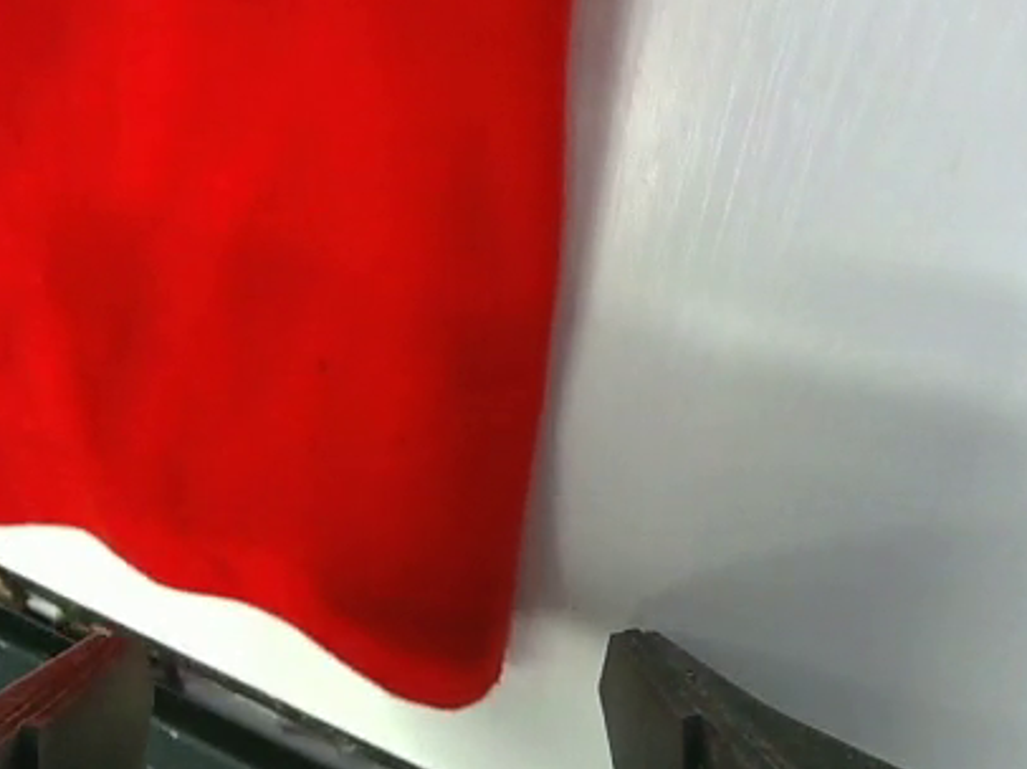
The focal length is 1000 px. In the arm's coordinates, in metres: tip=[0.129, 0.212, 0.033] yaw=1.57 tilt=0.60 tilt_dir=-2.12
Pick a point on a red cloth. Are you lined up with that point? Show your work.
Red cloth: at (160, 201)
Going straight down, the gripper lands at: (410, 616)
Offset right in the picture ~ -0.041 m
Offset up in the picture ~ 0.059 m
Picture right, in the arm's axes = (cos(yaw), sin(yaw)) = (cos(1.57), sin(1.57)) = (0.001, 1.000)
Picture up, in the arm's axes = (-sin(yaw), cos(yaw)) = (-1.000, 0.001)
Move = offset right * picture right + offset up * picture up = -0.041 * (0.001, 1.000) + 0.059 * (-1.000, 0.001) = (-0.059, -0.041) m
Target = tip + move = (0.129, 0.212) + (-0.059, -0.041) = (0.070, 0.171) m
Length of the move = sqrt((-0.059)**2 + (-0.041)**2) = 0.072 m
Lined up (within 0.02 m)? 0.072 >= 0.02, so no
